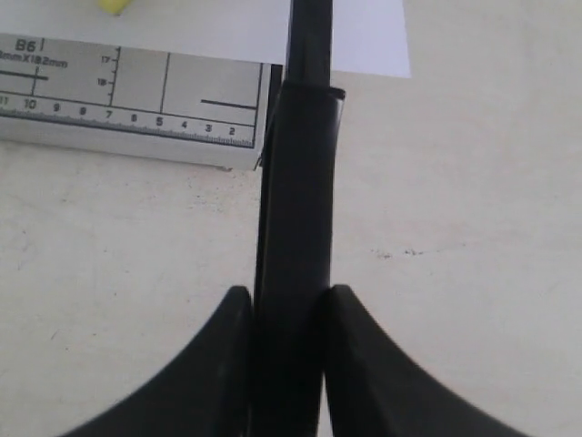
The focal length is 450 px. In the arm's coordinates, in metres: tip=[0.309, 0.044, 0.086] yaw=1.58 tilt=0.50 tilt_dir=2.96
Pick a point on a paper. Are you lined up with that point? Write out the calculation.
Paper: pixel (229, 29)
Going straight down, the gripper lands at: (287, 318)
Error right in the image ≈ -0.019 m
Error up in the image ≈ 0.116 m
Image right, in the arm's axes = (cos(yaw), sin(yaw)) = (cos(1.58), sin(1.58)) = (-0.009, 1.000)
Image up, in the arm's axes = (-sin(yaw), cos(yaw)) = (-1.000, -0.009)
Move = error right × image right + error up × image up = -0.019 × (-0.009, 1.000) + 0.116 × (-1.000, -0.009) = (-0.116, -0.020) m
Goal = tip + move = (0.309, 0.044) + (-0.116, -0.020) = (0.193, 0.024) m
Length of the move = √((-0.116)² + (-0.020)²) = 0.118 m
Lined up (within 0.02 m)? 0.118 ≥ 0.02, so no
